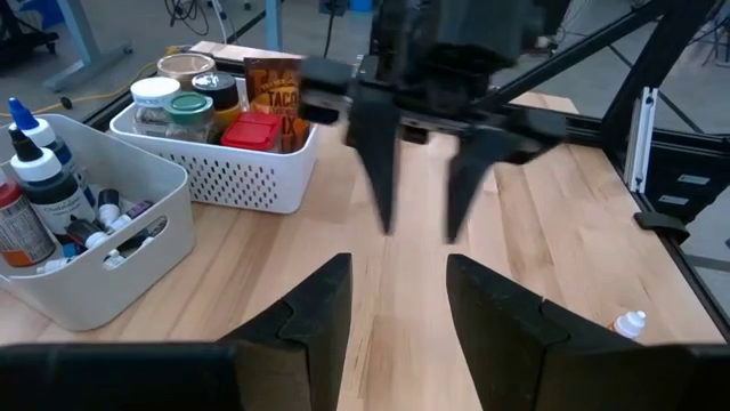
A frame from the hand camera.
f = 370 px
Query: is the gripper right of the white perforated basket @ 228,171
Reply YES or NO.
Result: YES
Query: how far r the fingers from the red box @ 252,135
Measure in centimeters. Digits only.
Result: 29.9
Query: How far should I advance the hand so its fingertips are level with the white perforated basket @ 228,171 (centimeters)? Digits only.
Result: 25.7
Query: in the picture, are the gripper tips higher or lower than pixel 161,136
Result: lower
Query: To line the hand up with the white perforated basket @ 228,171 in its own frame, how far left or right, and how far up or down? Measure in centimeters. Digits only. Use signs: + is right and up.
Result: (-14.9, -3.5)
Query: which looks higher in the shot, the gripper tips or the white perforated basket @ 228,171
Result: the white perforated basket @ 228,171
